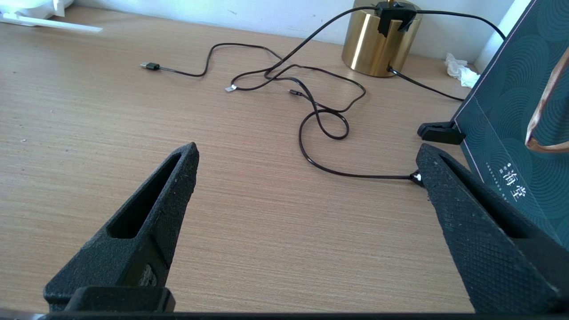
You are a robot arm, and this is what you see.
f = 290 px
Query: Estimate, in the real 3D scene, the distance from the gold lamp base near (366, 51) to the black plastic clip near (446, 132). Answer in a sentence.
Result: They're about 7.9 in apart.
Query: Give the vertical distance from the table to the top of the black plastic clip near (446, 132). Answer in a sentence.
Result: It reaches 0.8 in.
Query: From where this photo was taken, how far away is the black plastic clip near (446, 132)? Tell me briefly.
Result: Roughly 16.7 in.
